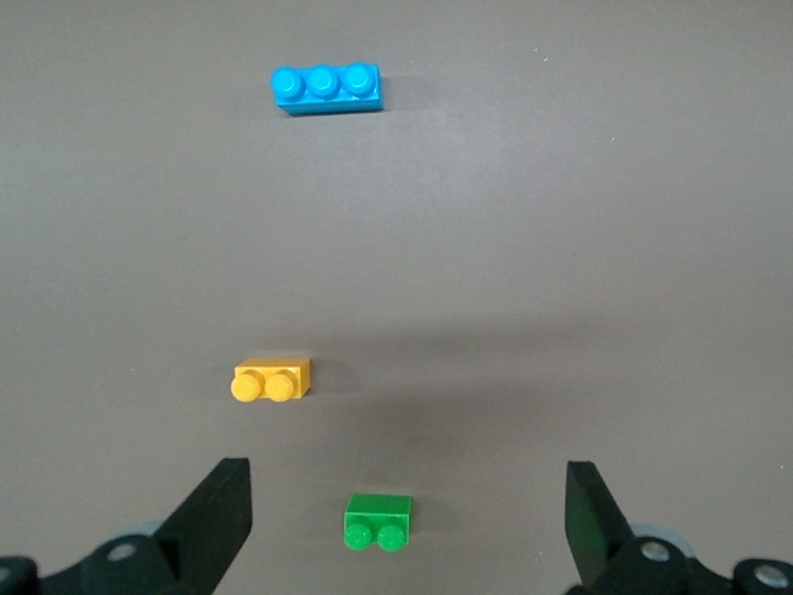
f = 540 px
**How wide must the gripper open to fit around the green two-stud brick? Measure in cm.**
6.3

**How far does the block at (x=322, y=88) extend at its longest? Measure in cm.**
9.4

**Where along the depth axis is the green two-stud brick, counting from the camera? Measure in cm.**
51.5

